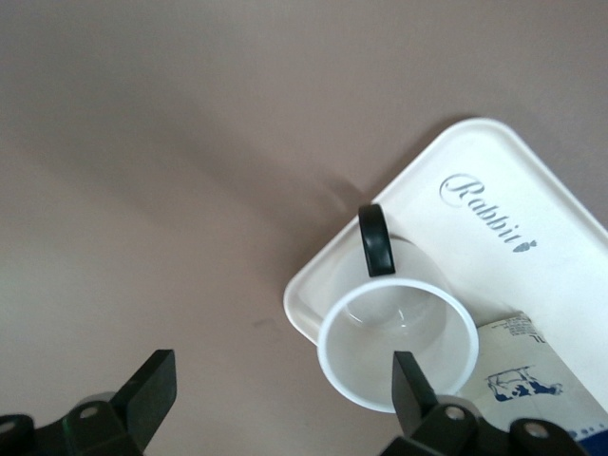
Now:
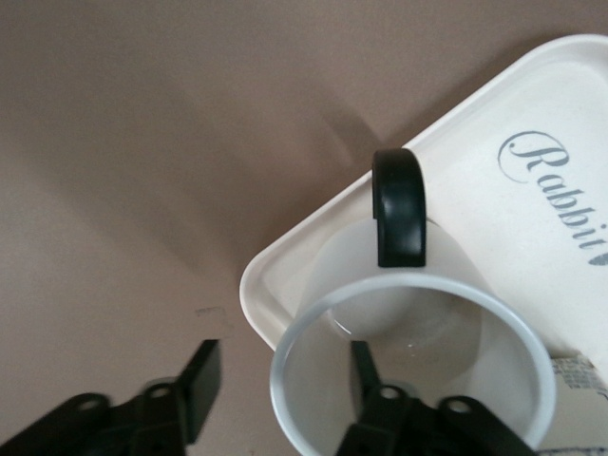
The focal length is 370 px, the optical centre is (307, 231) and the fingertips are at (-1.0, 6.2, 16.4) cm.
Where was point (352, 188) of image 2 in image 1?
[349, 226]
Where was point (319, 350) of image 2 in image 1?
[345, 335]
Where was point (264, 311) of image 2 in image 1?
[302, 316]
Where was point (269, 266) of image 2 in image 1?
[301, 285]
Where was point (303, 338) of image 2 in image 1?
[333, 327]
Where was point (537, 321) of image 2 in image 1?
[489, 295]
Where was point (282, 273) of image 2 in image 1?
[311, 288]
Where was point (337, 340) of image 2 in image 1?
[355, 328]
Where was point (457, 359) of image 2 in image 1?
[435, 329]
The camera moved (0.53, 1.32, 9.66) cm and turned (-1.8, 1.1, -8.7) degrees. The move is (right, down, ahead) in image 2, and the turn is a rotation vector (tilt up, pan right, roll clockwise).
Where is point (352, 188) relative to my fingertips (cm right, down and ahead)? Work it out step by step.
Match in image 1: (349, 226)
Lens distortion: small
With the camera's turn undone = (349, 226) rotated by (1.8, -1.1, 8.7) degrees = (343, 220)
Disparity in y = 220 − 188 = 32 px
Pixels from centre = 220 − 231 = -11 px
Depth = (focal length × move down − pixels from centre × move ahead) ÷ disparity = (370 × 1.32 − (-11) × 9.66) ÷ 32 = (488.4 − (-106.26)) ÷ 32 = 594.66 ÷ 32 = 18.6 cm
Right of the camera = (x − centre x) × depth ÷ focal length = (352 − 307) × 18.6 ÷ 370 = 2.3 cm
Down from the camera = (y − centre y) × depth ÷ focal length = (188 − 231) × 18.6 ÷ 370 = -2.2 cm
From the fingertips = (right, down, depth) − fingertips = (2.3, -2.2, 18.6) − (-1.0, 6.2, 16.4) = (3.3, -8.4, 2.2) cm
Between the fingers? no
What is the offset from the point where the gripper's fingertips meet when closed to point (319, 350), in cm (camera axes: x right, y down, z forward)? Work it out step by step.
Match in image 1: (345, 335)
Lens distortion: small
With the camera's turn undone = (345, 335) rotated by (1.8, -1.1, 8.7) degrees = (322, 326)
Disparity in y = 326 − 350 = -24 px
Pixels from centre = 326 − 231 = 95 px
Depth = (focal length × move down − pixels from centre × move ahead) ÷ disparity = (370 × 1.32 − 95 × 9.66) ÷ (-24) = (488.4 − 917.7) ÷ (-24) = -429.3 ÷ (-24) = 17.9 cm
Right of the camera = (x − centre x) × depth ÷ focal length = (319 − 307) × 17.9 ÷ 370 = 0.6 cm
Down from the camera = (y − centre y) × depth ÷ focal length = (350 − 231) × 17.9 ÷ 370 = 5.8 cm
From the fingertips = (right, down, depth) − fingertips = (0.6, 5.8, 17.9) − (-1.0, 6.2, 16.4) = (1.6, -0.4, 1.5) cm
Between the fingers? no
